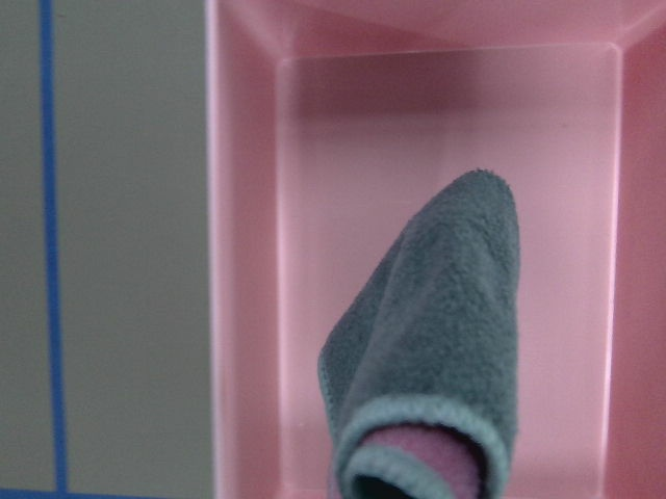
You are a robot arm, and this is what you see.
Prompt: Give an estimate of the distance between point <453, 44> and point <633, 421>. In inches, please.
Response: 10.1 inches.

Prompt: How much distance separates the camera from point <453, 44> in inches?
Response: 12.0 inches.

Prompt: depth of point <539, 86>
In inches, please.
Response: 12.0 inches.

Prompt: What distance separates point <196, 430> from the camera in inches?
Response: 13.6 inches.

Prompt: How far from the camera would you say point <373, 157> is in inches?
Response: 12.5 inches.

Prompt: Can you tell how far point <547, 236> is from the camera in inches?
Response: 12.2 inches.

